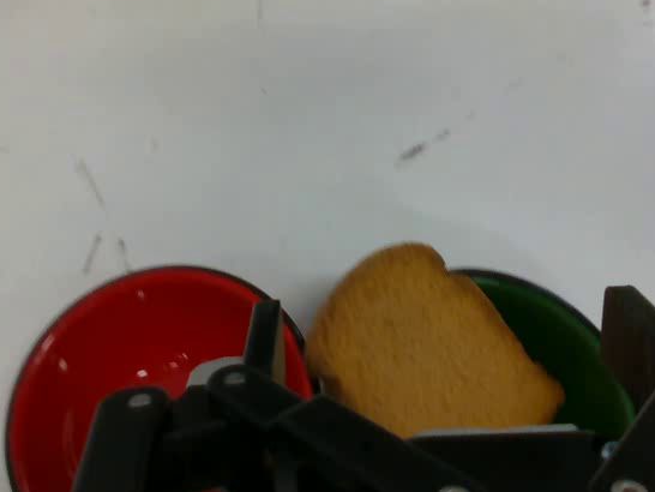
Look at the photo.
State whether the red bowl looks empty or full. The part of the red bowl that can be seen looks empty.
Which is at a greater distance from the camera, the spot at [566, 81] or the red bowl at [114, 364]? the spot at [566, 81]
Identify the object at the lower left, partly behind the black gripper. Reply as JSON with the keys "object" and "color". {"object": "bowl", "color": "red"}
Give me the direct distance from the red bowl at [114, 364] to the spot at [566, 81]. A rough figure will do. 348 mm
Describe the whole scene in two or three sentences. Two round containers, one red and one green, sit side by side on a white surface with dark scuff marks. A golden-brown item that looks like a piece of toasted bread lies over the green one. Black gripper parts cover the bottom of the view.
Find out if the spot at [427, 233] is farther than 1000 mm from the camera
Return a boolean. false
